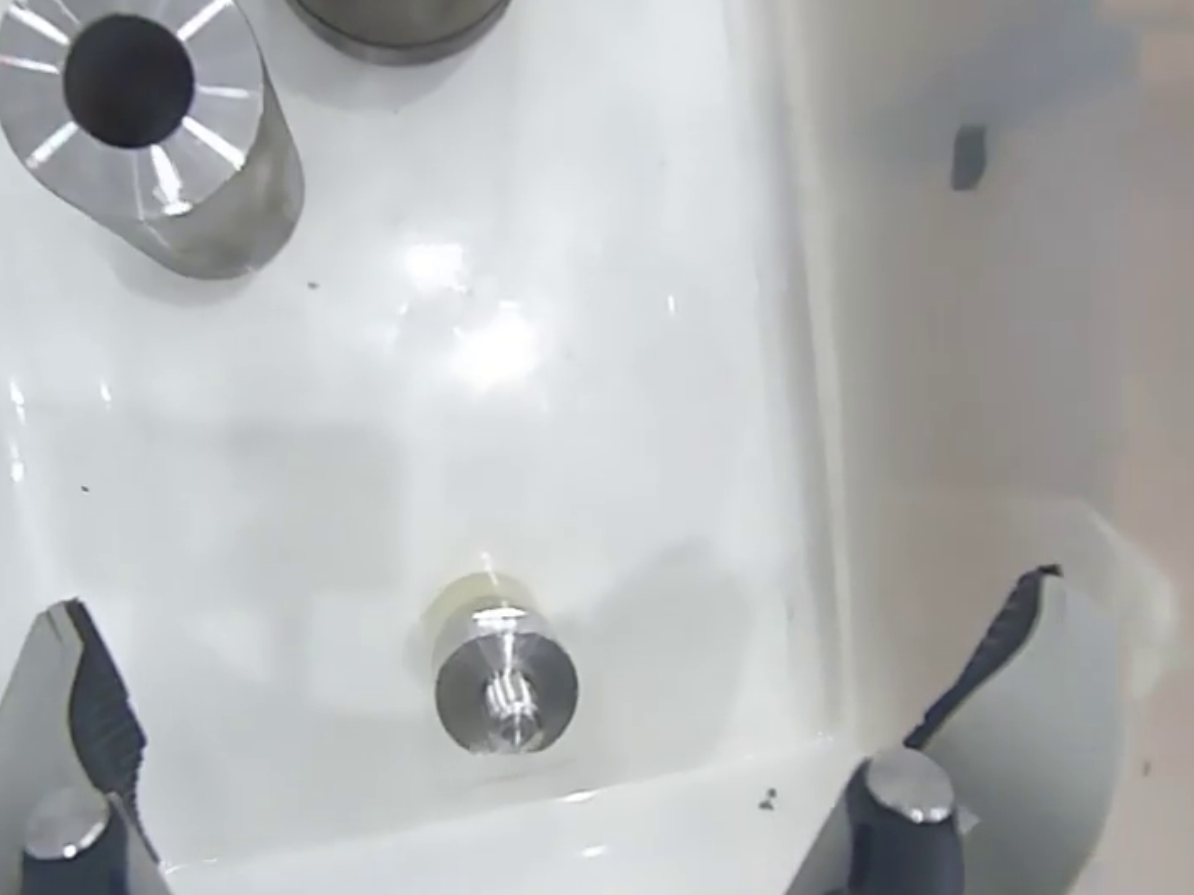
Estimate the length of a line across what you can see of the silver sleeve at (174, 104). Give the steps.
Real span ≈ 3.6 cm
Edges: (33, 175), (263, 60)
Apparent span = sqrt((263 - 33)^2 + (175 - 60)^2) = 257 px
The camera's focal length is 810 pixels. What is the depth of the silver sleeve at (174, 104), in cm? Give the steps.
Distance from the camera = focal length * real span / apparent span = 810 * 3.6 / 257 = 11.3 cm
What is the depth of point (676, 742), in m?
0.19
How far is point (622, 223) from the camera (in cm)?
17.1
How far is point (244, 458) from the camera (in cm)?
17.1
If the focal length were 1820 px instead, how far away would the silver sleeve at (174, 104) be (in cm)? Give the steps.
Distance from the camera = focal length * real span / apparent span = 1820 * 3.6 / 257 = 25.5 cm
